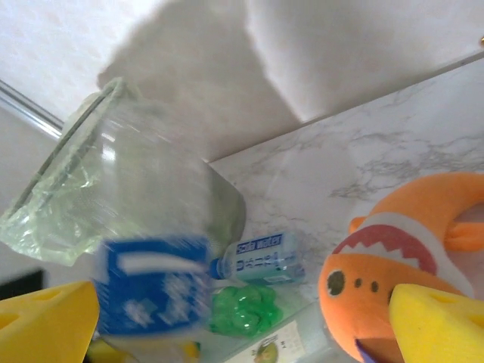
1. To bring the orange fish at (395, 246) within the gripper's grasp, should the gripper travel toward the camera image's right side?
yes
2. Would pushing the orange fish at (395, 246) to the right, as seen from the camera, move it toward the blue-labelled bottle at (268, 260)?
no
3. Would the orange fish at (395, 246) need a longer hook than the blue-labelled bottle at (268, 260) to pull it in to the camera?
no
